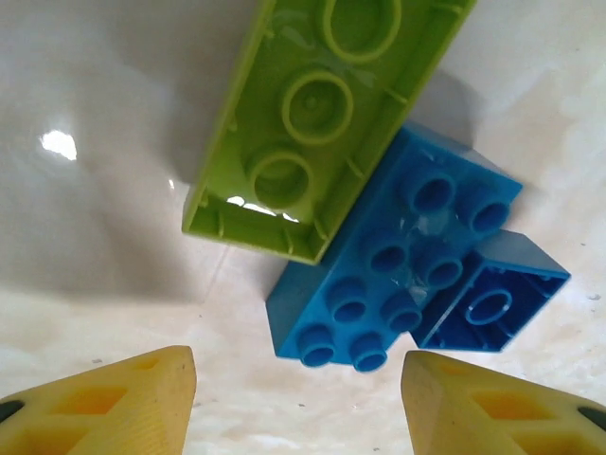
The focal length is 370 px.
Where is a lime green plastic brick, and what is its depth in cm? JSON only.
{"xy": [333, 73], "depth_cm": 6.5}
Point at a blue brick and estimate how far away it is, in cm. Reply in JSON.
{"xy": [434, 198], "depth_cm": 7.5}
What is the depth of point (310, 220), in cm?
8.4
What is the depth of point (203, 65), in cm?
7.1
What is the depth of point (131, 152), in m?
0.077
